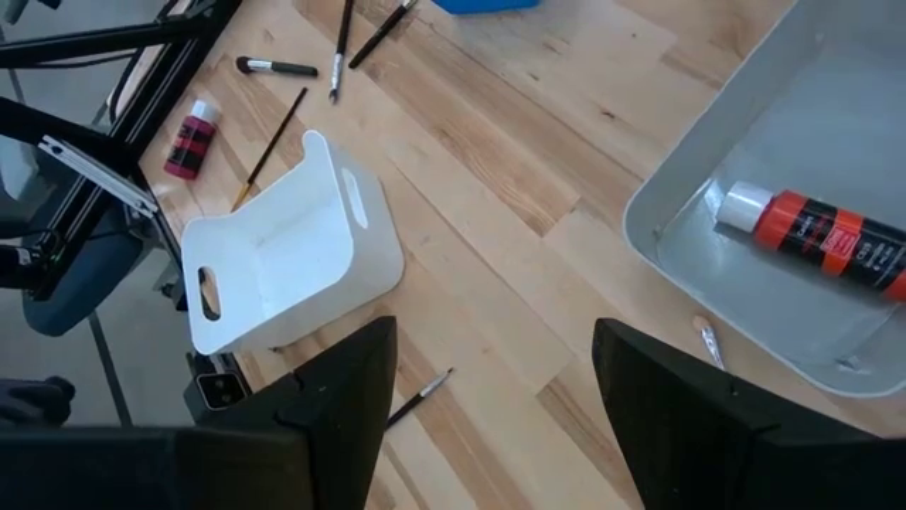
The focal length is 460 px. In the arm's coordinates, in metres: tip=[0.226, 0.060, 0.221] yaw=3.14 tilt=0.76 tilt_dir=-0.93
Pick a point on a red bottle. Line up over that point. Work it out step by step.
Red bottle: pixel (841, 241)
Going straight down, the gripper lands at: (641, 354)
Gap right in the picture ≈ 0.110 m
Gap up in the picture ≈ 0.057 m
Picture right, in the arm's axes = (cos(yaw), sin(yaw)) = (cos(3.14), sin(3.14)) = (-1.000, 0.002)
Picture up, in the arm's axes = (-sin(yaw), cos(yaw)) = (-0.002, -1.000)
Move = gap right × picture right + gap up × picture up = 0.110 × (-1.000, 0.002) + 0.057 × (-0.002, -1.000) = (-0.110, -0.057) m
New position = tip + move = (0.226, 0.060) + (-0.110, -0.057) = (0.116, 0.003) m
Distance to move = √((-0.110)² + (-0.057)²) = 0.124 m
Already lined up (within 0.02 m)? 0.124 ≥ 0.02, so no
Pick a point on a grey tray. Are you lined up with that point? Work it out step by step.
Grey tray: pixel (800, 128)
Going straight down, the gripper lands at: (641, 354)
Gap right in the picture ≈ 0.107 m
Gap up in the picture ≈ 0.139 m
Picture right, in the arm's axes = (cos(yaw), sin(yaw)) = (cos(3.14), sin(3.14)) = (-1.000, 0.002)
Picture up, in the arm's axes = (-sin(yaw), cos(yaw)) = (-0.002, -1.000)
Move = gap right × picture right + gap up × picture up = 0.107 × (-1.000, 0.002) + 0.139 × (-0.002, -1.000) = (-0.107, -0.139) m
New position = tip + move = (0.226, 0.060) + (-0.107, -0.139) = (0.119, -0.079) m
Distance to move = √((-0.107)² + (-0.139)²) = 0.175 m
Lined up (within 0.02 m)? 0.175 ≥ 0.02, so no
